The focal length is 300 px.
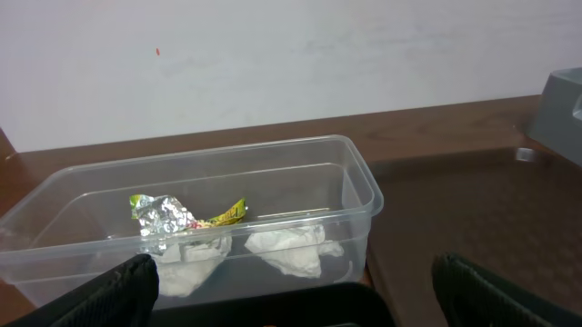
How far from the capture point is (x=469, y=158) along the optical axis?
0.430 metres

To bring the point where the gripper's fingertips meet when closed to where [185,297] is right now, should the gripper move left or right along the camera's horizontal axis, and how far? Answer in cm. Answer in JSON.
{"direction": "left", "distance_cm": 9.7}

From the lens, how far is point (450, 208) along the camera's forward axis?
350mm

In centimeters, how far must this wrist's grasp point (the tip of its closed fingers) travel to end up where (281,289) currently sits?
19.8

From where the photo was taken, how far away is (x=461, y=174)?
0.405 meters

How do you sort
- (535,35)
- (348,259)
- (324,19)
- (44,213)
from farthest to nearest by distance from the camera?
(535,35) > (324,19) > (44,213) > (348,259)

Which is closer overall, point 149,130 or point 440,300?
point 440,300

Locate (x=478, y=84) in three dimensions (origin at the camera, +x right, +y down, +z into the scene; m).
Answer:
(0.384, -0.166, 0.605)

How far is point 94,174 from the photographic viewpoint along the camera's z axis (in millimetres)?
324

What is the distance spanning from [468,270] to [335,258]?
0.192 meters

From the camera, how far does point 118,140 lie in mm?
619

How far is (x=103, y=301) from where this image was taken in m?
0.069

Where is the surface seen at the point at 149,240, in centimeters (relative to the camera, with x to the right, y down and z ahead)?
(-10.8, 5.7, 22.1)

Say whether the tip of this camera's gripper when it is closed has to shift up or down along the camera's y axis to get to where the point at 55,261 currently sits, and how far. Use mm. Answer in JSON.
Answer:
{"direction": "down", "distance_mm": 39}

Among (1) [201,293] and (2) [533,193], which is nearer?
(1) [201,293]

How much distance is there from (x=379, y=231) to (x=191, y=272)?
0.201m

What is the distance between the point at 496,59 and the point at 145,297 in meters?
0.714

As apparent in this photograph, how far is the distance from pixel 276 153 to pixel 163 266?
0.159 m

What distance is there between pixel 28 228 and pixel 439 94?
26.65 inches

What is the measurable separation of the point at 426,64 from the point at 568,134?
26.1 cm

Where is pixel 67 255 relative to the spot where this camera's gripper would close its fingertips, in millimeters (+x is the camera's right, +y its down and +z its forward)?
(-164, 33, 119)

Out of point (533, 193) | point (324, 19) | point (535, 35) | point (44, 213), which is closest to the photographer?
point (44, 213)

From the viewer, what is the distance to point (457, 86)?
60.5cm

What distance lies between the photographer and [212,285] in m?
0.282

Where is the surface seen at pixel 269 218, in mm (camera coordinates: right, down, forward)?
(-29, 66, 362)

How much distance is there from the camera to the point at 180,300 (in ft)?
0.882

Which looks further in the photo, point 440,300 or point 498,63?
point 498,63
